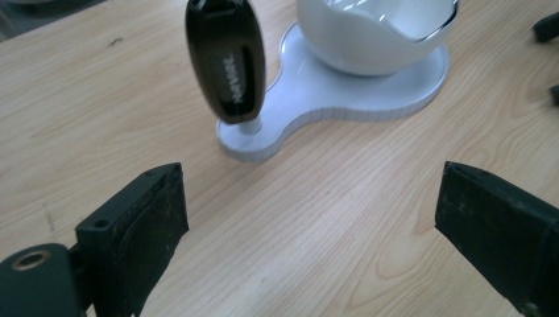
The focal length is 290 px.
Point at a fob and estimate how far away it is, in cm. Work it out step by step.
Pixel: (224, 62)
Opposite edges: (192, 64), (264, 55)
Size in pixels = √((264 − 192)² + (64 − 55)²) = 73 px
Physical size ≈ 4.0 cm
Depth = focal length × physical size ÷ size in pixels = 290 × 4.0 ÷ 73 = 15.9 cm
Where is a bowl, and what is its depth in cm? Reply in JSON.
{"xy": [376, 33], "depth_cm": 20.6}
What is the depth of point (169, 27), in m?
0.353
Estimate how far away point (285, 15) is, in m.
0.356
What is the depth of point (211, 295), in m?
0.189
